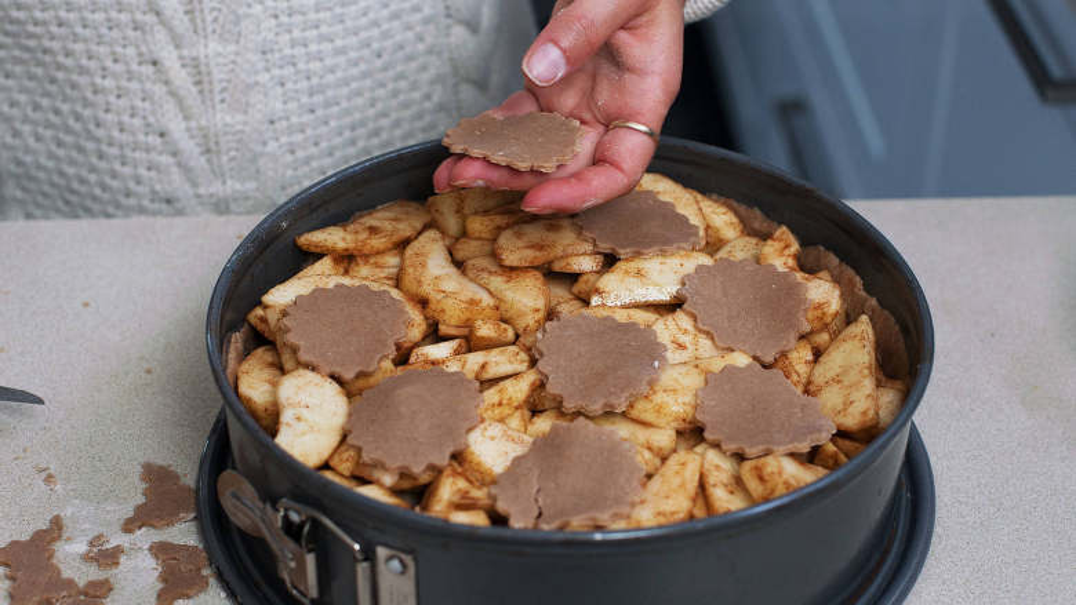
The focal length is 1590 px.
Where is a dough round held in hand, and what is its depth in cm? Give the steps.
Location: (517, 139)
Edge pixels: (443, 138), (580, 141)
Apparent size = √((580 − 443)² + (141 − 138)²) = 137 px
True size ≈ 5.1 cm
Depth = focal length × true size ÷ apparent size = 1590 × 5.1 ÷ 137 = 59.2 cm
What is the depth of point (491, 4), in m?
0.73
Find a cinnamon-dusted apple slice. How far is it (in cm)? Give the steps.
Location: (369, 230)
Edge pixels: (300, 247), (429, 215)
Apparent size = √((429 − 300)² + (247 − 215)²) = 133 px
True size ≈ 5.0 cm
Depth = focal length × true size ÷ apparent size = 1590 × 5.0 ÷ 133 = 59.8 cm
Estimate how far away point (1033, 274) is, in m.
0.67
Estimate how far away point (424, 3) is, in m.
0.70
